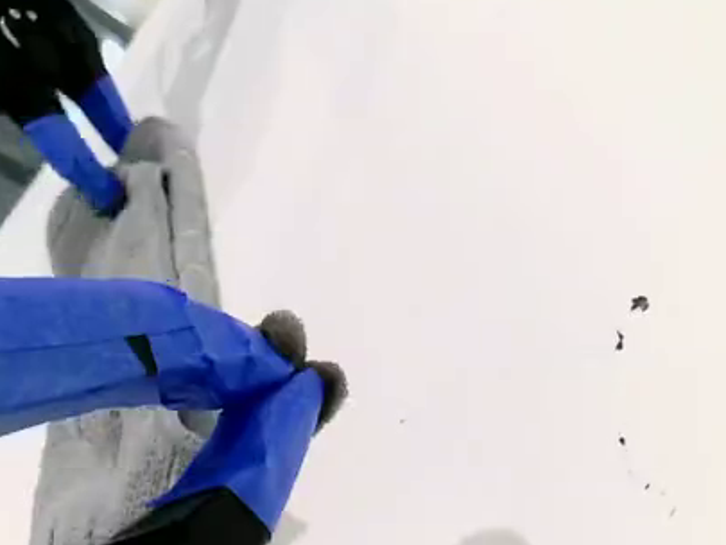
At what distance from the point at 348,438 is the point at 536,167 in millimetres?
87

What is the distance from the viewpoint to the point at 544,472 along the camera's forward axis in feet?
0.531

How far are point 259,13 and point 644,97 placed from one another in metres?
0.350

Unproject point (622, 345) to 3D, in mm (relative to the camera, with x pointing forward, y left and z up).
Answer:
(162, -52, -15)

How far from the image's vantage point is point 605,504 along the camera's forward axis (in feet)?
0.485

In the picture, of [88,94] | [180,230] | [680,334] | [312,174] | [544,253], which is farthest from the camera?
[88,94]

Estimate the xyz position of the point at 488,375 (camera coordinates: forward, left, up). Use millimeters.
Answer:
(188, -29, -24)

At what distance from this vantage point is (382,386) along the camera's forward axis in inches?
8.52

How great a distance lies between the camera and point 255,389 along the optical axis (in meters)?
0.121

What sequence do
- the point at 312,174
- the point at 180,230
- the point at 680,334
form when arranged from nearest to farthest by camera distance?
the point at 680,334 → the point at 312,174 → the point at 180,230

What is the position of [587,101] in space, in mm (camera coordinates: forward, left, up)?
(209, -58, 44)

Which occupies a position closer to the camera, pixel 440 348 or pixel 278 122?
pixel 440 348

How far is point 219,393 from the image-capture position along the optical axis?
116mm

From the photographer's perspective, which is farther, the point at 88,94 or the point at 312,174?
the point at 88,94

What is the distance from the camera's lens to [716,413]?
14.0 centimetres

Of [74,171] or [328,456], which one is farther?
[74,171]

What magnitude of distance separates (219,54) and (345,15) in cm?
16.7

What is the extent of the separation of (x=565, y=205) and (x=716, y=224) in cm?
4.3

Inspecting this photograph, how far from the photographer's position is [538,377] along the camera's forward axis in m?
0.175

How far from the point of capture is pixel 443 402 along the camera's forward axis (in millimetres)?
195

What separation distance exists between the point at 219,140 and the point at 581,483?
1.063ft

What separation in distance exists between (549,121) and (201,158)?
26.6 cm

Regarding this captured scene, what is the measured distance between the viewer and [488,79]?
0.252m
